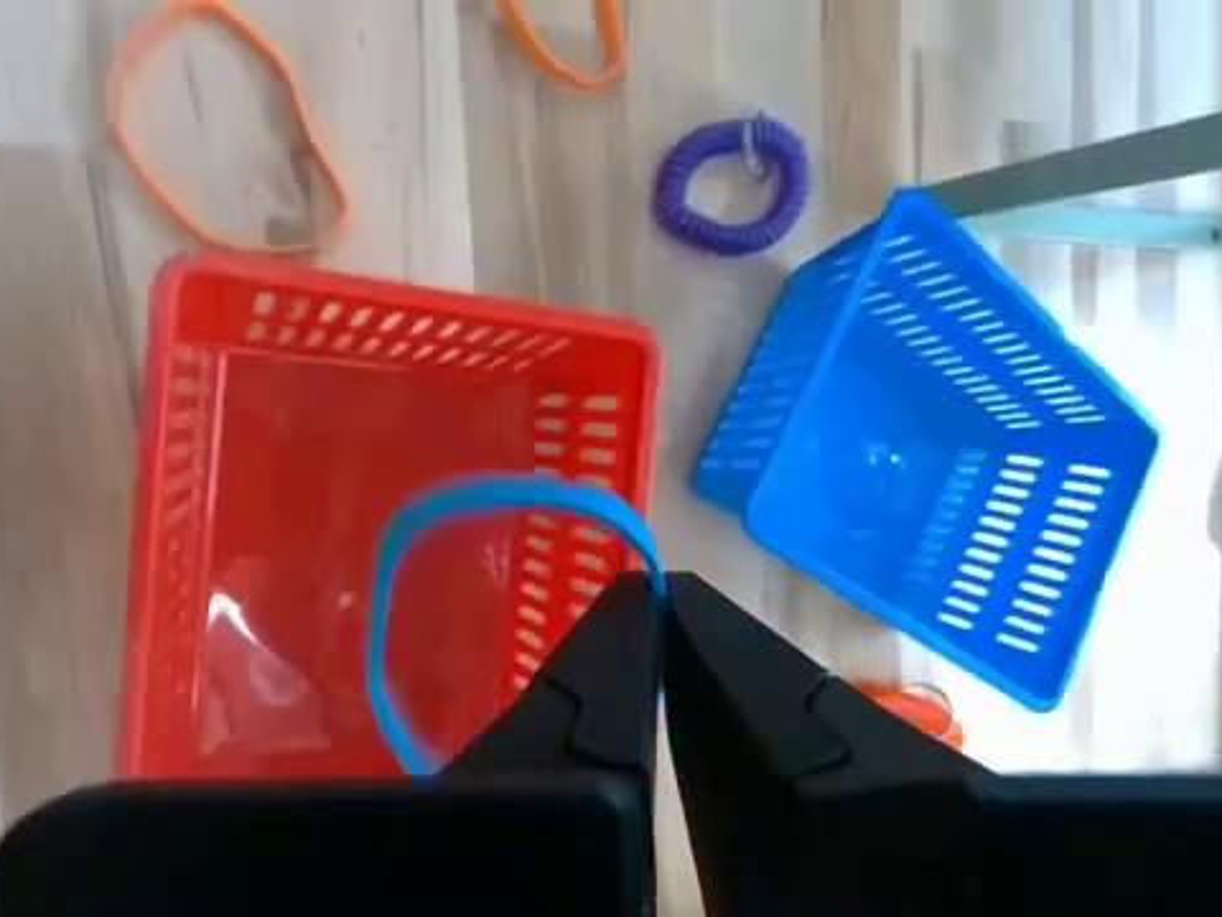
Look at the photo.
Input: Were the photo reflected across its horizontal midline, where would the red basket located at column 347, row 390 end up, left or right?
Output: left
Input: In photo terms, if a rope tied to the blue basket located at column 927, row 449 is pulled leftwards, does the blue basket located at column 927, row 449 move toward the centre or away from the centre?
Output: toward the centre
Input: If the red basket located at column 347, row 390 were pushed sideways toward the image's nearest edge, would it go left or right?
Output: left
